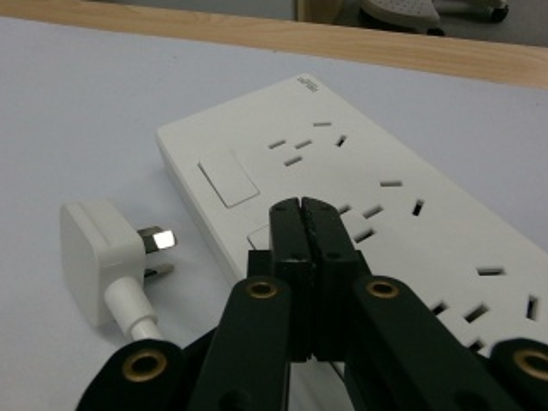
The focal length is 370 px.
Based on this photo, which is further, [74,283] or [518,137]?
[518,137]

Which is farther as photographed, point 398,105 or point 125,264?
point 398,105

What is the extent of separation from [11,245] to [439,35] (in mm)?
1695

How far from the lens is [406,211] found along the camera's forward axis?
12.9cm

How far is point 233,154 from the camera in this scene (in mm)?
154

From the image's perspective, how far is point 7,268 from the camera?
6.05 inches

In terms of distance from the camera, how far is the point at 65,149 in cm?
20.4

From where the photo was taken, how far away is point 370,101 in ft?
0.708

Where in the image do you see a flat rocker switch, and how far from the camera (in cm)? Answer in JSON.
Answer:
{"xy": [228, 178], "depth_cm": 14.4}

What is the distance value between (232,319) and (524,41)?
181.5cm

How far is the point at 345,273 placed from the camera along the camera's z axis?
7.3 cm

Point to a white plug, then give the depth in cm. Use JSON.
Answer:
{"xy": [89, 252], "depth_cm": 11.3}

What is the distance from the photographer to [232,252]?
114 mm

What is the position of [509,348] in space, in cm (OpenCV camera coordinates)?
(3.6, 2.2, 5.7)

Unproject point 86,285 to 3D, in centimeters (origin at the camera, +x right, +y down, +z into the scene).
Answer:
(-6.2, 2.7, 12.2)

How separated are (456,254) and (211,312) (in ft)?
0.279

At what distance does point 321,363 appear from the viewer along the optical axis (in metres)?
0.083

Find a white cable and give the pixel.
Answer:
[131,312]

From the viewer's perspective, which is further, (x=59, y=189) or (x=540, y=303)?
(x=59, y=189)

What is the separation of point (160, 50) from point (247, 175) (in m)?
0.184
